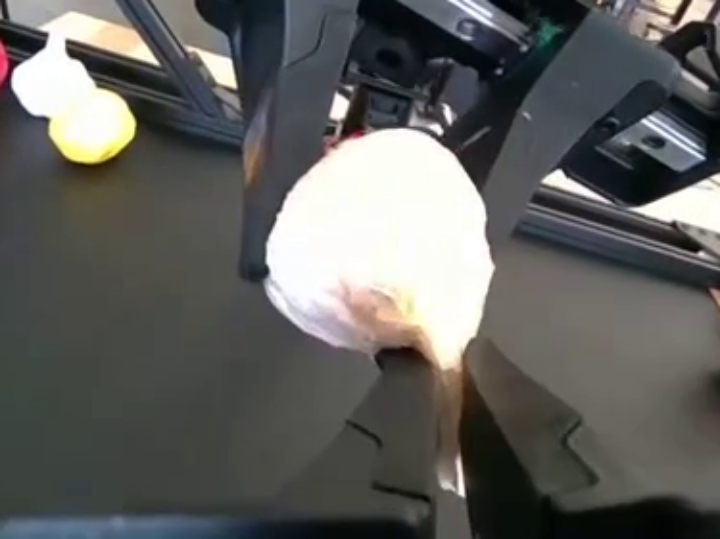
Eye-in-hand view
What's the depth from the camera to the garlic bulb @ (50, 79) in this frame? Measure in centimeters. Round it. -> Depth: 46 cm.
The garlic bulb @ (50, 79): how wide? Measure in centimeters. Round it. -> roughly 5 cm
